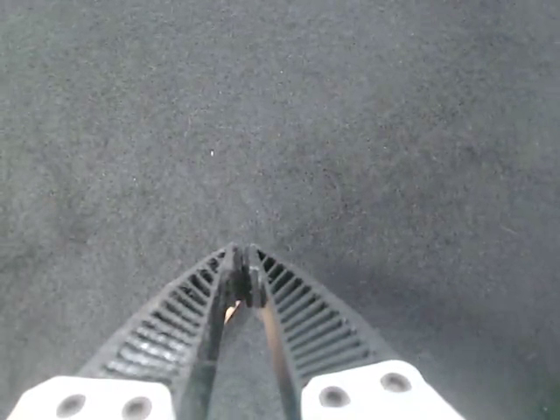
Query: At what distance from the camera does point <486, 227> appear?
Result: 14.0 centimeters
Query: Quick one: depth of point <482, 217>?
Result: 14.0 centimeters
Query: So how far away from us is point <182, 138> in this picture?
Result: 16.5 centimeters
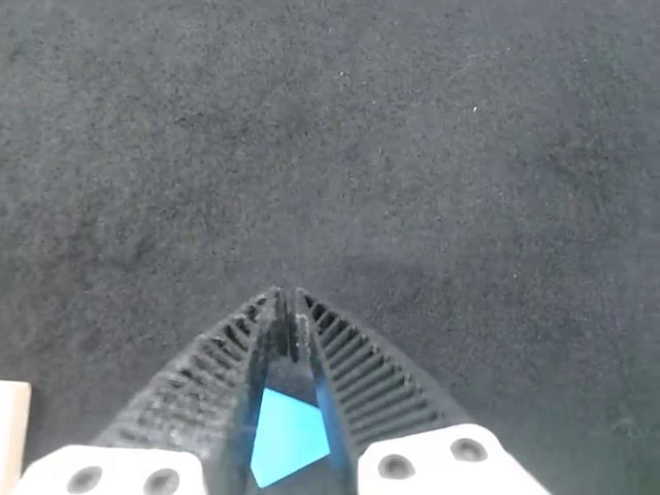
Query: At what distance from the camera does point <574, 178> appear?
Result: 15.6 centimeters
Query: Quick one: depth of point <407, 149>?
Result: 15.8 centimeters
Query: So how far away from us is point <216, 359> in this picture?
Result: 10.2 centimeters
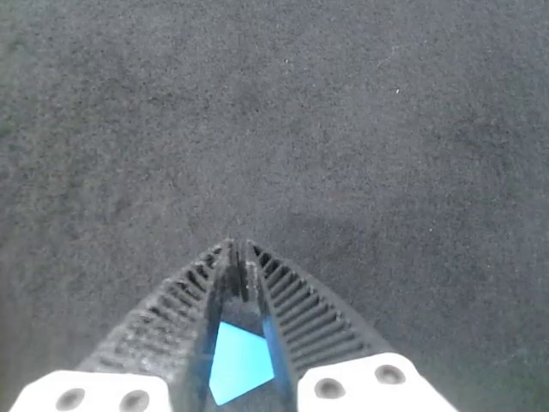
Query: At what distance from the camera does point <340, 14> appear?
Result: 16.7 centimeters
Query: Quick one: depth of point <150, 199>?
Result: 15.2 centimeters
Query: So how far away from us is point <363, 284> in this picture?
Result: 14.6 centimeters
